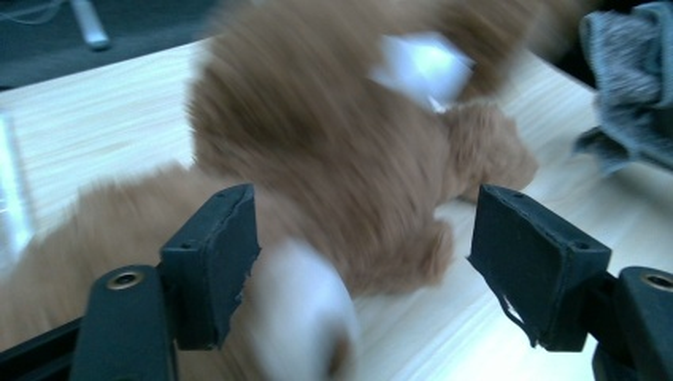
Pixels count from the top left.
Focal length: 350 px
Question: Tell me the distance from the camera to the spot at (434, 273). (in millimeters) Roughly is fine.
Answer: 223

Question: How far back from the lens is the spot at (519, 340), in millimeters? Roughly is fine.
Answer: 217

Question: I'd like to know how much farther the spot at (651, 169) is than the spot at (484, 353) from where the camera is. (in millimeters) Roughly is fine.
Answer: 119

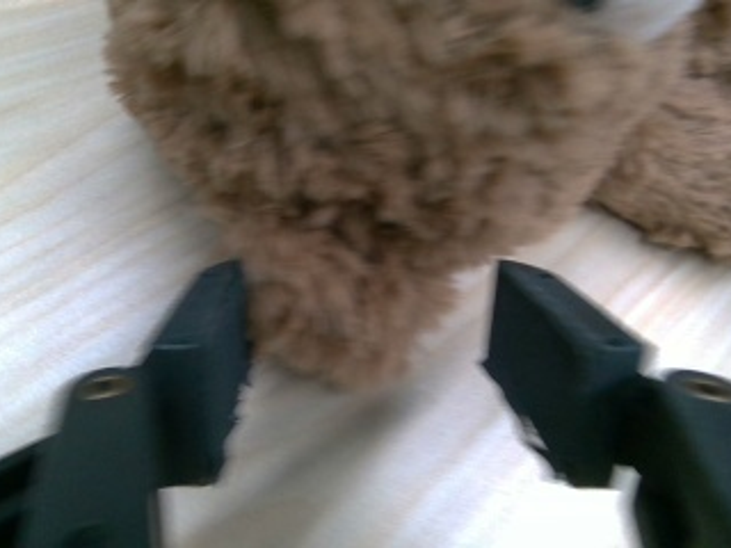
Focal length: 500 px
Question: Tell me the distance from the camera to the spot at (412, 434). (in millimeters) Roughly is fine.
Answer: 124

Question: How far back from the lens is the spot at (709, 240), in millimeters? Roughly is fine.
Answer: 173

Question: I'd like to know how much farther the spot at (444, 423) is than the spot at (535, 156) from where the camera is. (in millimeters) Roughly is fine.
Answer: 45

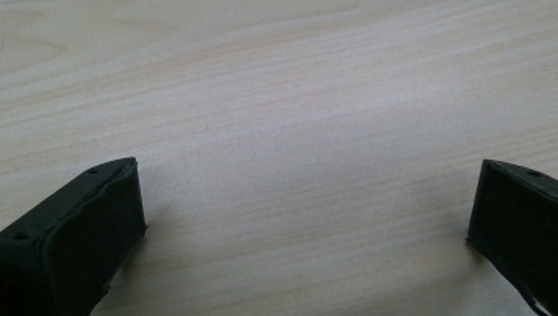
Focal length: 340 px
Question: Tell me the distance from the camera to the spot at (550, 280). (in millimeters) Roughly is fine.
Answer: 67

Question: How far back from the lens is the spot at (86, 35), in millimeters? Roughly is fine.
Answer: 128

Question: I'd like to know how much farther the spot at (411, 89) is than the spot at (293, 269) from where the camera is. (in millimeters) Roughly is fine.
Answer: 25

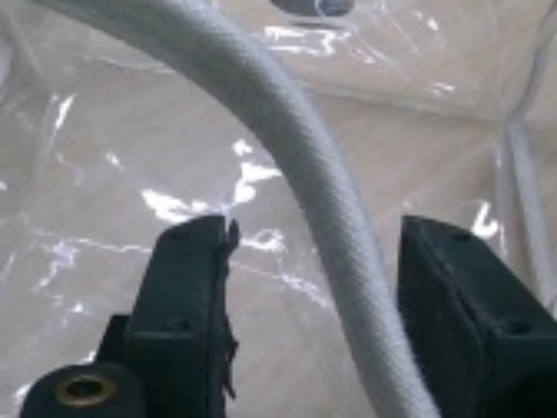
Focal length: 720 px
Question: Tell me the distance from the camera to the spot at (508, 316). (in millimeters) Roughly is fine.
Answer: 82

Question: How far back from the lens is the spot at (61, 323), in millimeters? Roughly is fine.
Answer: 265

